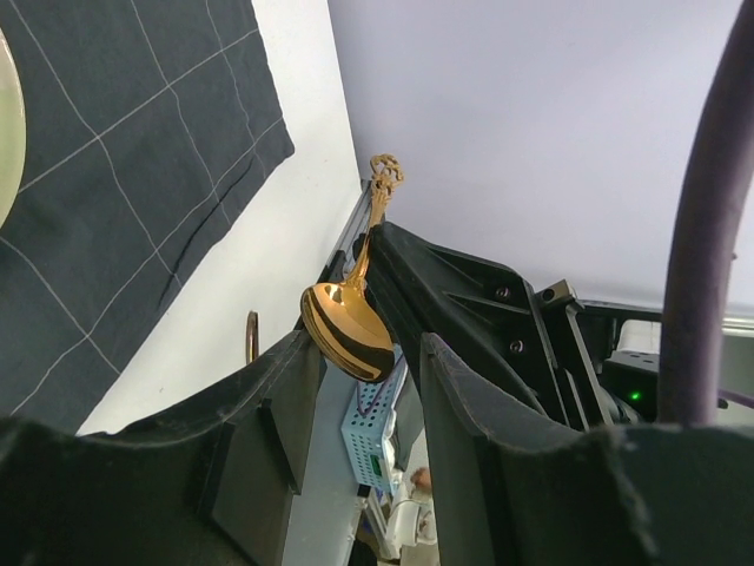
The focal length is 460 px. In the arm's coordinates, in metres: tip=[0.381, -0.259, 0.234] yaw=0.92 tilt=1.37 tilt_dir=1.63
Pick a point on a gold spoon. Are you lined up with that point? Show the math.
Gold spoon: at (349, 333)
Where the gripper would land if lowered vertically: (367, 337)
Offset right in the image ~ -0.005 m
Offset up in the image ~ 0.003 m
Image right, in the arm's axes = (cos(yaw), sin(yaw)) = (cos(0.92), sin(0.92)) = (0.606, 0.796)
Image up, in the arm's axes = (-sin(yaw), cos(yaw)) = (-0.796, 0.606)
Move = offset right * image right + offset up * image up = -0.005 * (0.606, 0.796) + 0.003 * (-0.796, 0.606) = (-0.005, -0.002) m
Target = tip + move = (0.381, -0.259) + (-0.005, -0.002) = (0.376, -0.261) m
Length of the move = sqrt((-0.005)**2 + (-0.002)**2) = 0.005 m
Lined up (within 0.02 m)? 0.005 < 0.02, so yes
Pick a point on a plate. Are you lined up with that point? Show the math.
Plate: at (14, 142)
Where the gripper would land if lowered vertically: (367, 337)
Offset right in the image ~ 0.051 m (measured parallel to the ground, though from here the point appears left of the landing spot)
Offset up in the image ~ 0.072 m
Image right, in the arm's axes = (cos(yaw), sin(yaw)) = (cos(0.92), sin(0.92)) = (0.606, 0.796)
Image up, in the arm's axes = (-sin(yaw), cos(yaw)) = (-0.796, 0.606)
Move = offset right * image right + offset up * image up = 0.051 * (0.606, 0.796) + 0.072 * (-0.796, 0.606) = (-0.026, 0.084) m
Target = tip + move = (0.381, -0.259) + (-0.026, 0.084) = (0.355, -0.175) m
Length of the move = sqrt((-0.026)**2 + 0.084**2) = 0.088 m
Lined up (within 0.02 m)? 0.088 >= 0.02, so no
